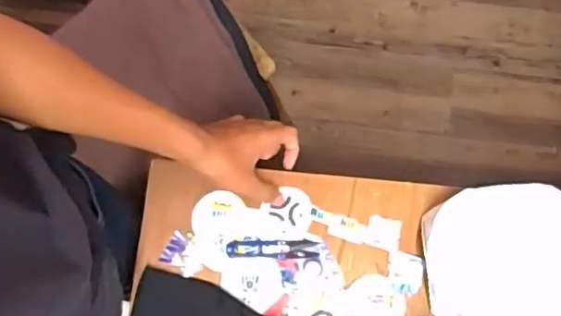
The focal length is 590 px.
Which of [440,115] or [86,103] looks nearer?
[86,103]

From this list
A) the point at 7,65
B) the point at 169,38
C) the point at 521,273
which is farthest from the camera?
the point at 169,38

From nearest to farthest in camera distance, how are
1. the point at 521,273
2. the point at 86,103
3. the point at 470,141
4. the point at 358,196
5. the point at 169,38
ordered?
1. the point at 86,103
2. the point at 521,273
3. the point at 358,196
4. the point at 169,38
5. the point at 470,141

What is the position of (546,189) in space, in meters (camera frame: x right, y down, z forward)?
(0.294, 0.035, 0.640)

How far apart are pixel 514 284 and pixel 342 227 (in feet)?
0.646

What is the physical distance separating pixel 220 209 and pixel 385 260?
20.2cm

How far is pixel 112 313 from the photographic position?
22.30 inches

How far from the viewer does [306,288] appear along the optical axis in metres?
0.675

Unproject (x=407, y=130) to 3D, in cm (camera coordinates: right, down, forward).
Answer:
(33.0, -7.1, 151.1)

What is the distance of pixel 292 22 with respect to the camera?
1.580m

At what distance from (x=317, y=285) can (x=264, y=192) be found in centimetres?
12.8

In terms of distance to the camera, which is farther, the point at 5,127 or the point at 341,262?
the point at 341,262

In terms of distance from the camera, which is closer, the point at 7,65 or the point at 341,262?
the point at 7,65

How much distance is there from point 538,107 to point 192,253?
118.2cm

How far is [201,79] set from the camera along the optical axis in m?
1.012

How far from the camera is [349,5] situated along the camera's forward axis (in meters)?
1.574

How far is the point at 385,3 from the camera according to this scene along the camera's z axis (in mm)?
1576

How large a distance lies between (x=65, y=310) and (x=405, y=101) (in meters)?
1.213

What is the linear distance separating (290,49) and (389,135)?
35.1 cm

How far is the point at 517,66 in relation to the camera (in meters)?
1.554

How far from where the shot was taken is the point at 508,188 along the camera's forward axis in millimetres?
647

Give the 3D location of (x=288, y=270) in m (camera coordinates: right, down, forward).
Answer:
(0.009, 0.130, 0.678)

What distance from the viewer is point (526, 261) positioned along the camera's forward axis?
2.066ft
